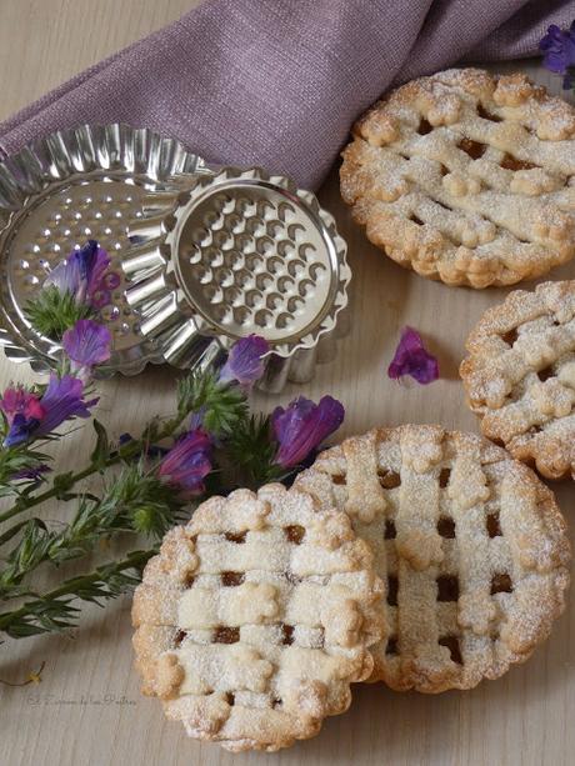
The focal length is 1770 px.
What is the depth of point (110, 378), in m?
0.643
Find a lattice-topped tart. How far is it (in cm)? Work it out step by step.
Pixel: (450, 551)
Edge pixels: (383, 429), (508, 666)
Span in the image = √((508 - 383)² + (666 - 429)²) = 268 px
Real span ≈ 9.0 cm
Depth = focal length · real span / span in the image = 1770 · 9.0 / 268 = 59.4 cm
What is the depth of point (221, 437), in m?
0.611
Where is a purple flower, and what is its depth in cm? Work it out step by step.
Pixel: (304, 427)
Edge pixels: (275, 457), (335, 399)
Span in the image = √((335 - 275)² + (457 - 399)²) = 83 px
Real span ≈ 2.9 cm
Depth = focal length · real span / span in the image = 1770 · 2.9 / 83 = 61.8 cm
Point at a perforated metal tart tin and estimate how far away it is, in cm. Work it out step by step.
Pixel: (240, 273)
Edge pixels: (133, 240), (345, 303)
Span in the image = √((345 - 133)² + (303 - 240)²) = 221 px
Real span ≈ 7.9 cm
Depth = focal length · real span / span in the image = 1770 · 7.9 / 221 = 63.3 cm
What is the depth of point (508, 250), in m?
0.647
